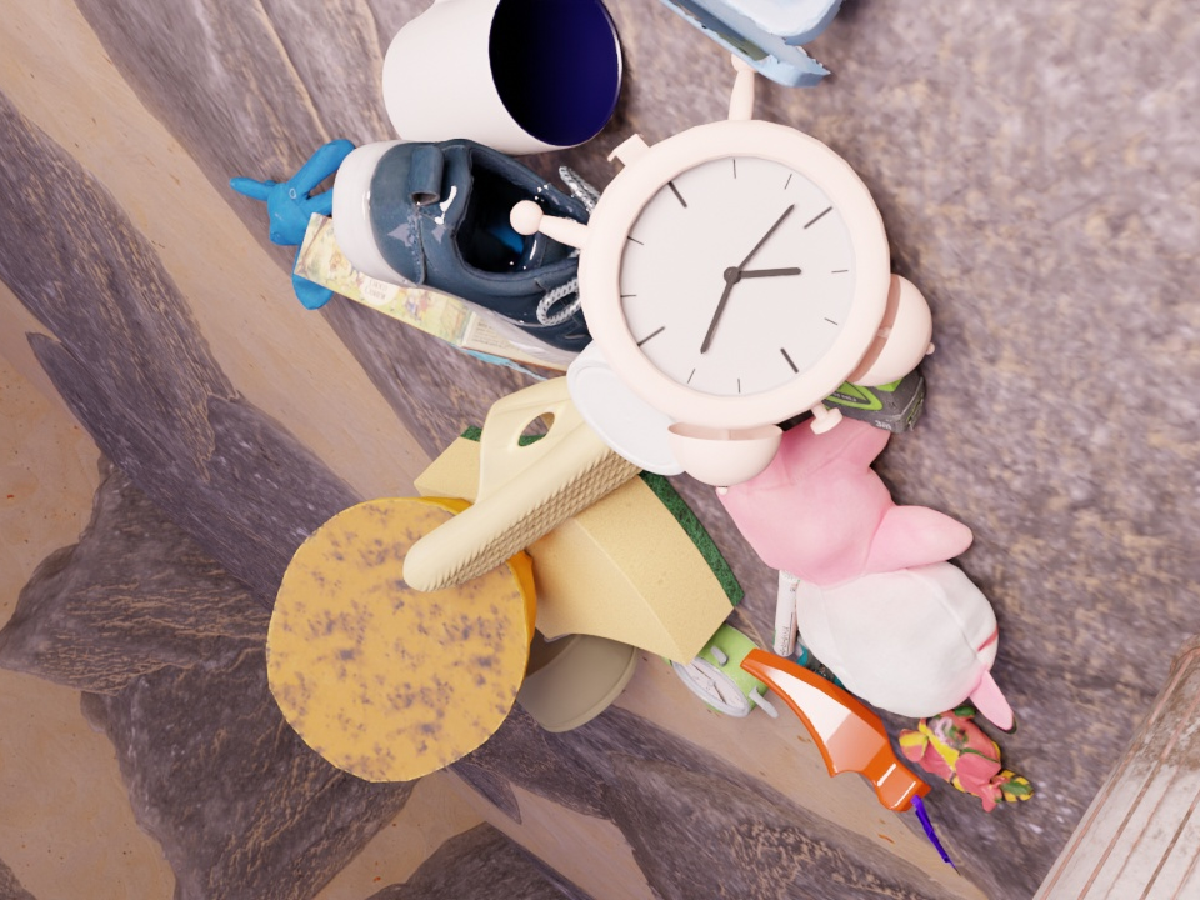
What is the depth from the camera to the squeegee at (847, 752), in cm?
82.9
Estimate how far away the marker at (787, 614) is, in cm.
82.6
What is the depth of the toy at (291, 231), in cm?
85.8
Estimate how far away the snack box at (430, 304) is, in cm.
71.6
